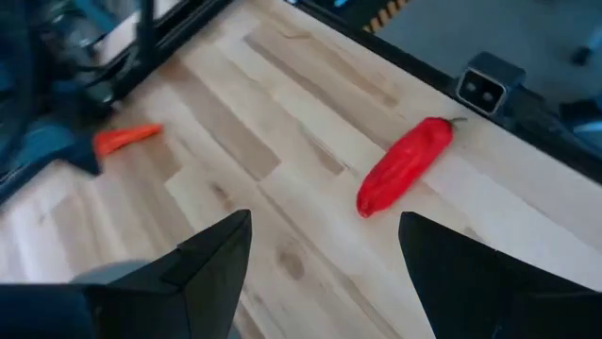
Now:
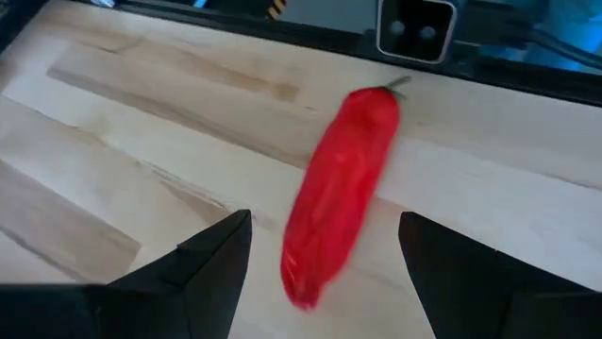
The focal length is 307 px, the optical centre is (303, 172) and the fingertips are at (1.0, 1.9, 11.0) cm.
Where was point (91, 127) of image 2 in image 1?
[264, 83]
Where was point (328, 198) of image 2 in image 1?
[393, 171]
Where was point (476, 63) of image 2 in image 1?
[516, 123]
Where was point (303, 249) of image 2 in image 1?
[370, 190]
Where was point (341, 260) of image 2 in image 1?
[388, 202]
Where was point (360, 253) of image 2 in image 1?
[399, 206]
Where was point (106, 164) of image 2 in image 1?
[269, 109]
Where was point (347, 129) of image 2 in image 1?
[417, 137]
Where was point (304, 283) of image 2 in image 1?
[366, 205]
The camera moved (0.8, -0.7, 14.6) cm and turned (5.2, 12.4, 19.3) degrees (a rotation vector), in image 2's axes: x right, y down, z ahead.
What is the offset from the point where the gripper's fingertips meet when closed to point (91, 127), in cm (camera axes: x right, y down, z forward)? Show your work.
Same point in image 1: (264, 83)
Lens distortion: small
With the camera's turn undone = (264, 83) rotated by (-5.2, -12.4, -19.3) degrees = (172, 137)
Parallax in x = 172 - 91 = 81 px
Pixels from centre = 172 - 303 = -131 px
Depth = (focal length * move right - pixels from centre * move ahead) / parallax = (307 * 0.8 - (-131) * 14.6) / 81 = (245.6 - (-1912.6)) / 81 = 2158.2 / 81 = 26.6 cm
Right of the camera: about -18.6 cm
Down from the camera: about -4.1 cm
From the fingertips = (right, down, depth) - fingertips = (-18.6, -4.1, 26.6) - (1.0, 1.9, 11.0) = (-19.6, -6.0, 15.6) cm
Between the fingers? no
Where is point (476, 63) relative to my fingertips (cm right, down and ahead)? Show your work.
Same point in image 1: (516, 123)
Lens distortion: small
With the camera's turn undone = (516, 123) rotated by (-5.2, -12.4, -19.3) degrees = (408, 106)
Parallax in x = 408 - 476 = -68 px
Pixels from centre = 408 - 303 = 105 px
Depth = (focal length * move right - pixels from centre * move ahead) / parallax = (307 * 0.8 - 105 * 14.6) / (-68) = (245.6 - 1533) / (-68) = -1287.4 / (-68) = 18.9 cm
Right of the camera: about 10.8 cm
Down from the camera: about -6.8 cm
From the fingertips = (right, down, depth) - fingertips = (10.8, -6.8, 18.9) - (1.0, 1.9, 11.0) = (9.8, -8.7, 7.9) cm
Between the fingers? no
